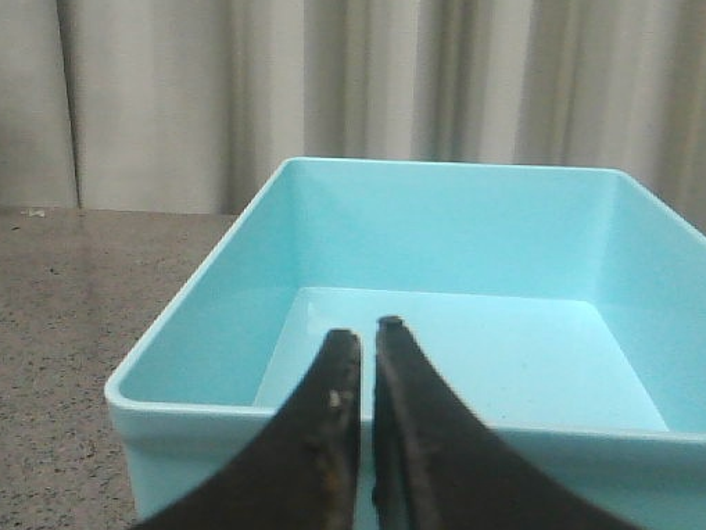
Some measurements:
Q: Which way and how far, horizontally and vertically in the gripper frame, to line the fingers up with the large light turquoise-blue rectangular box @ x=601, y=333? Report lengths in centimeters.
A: Right by 15.6 centimeters and down by 15.5 centimeters
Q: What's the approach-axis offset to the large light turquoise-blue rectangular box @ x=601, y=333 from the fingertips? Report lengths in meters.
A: 0.289 meters
